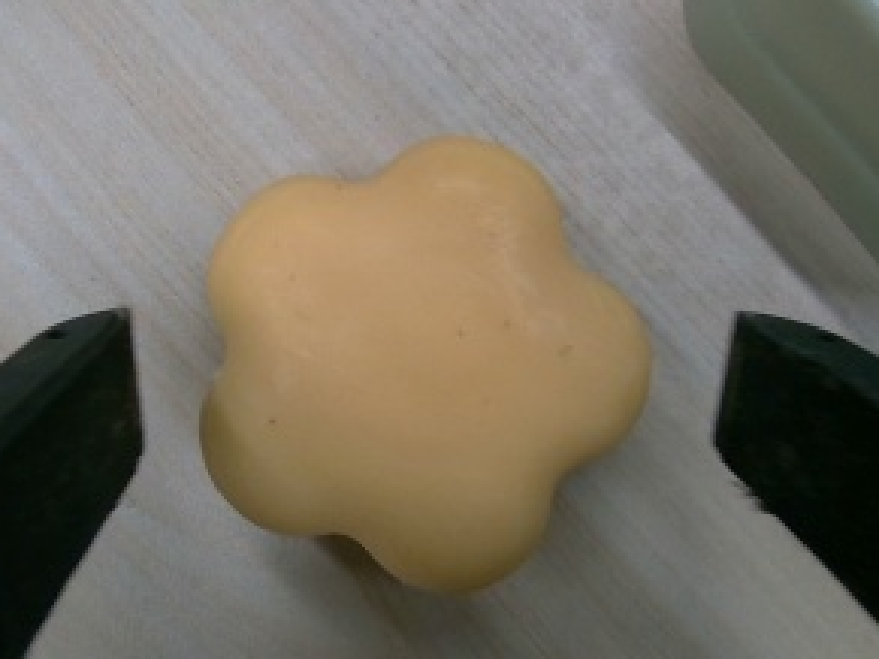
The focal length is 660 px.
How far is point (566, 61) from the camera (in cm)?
12.1
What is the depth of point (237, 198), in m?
0.12
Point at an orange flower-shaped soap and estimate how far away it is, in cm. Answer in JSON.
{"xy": [421, 358], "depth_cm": 8.8}
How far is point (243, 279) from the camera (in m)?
0.09
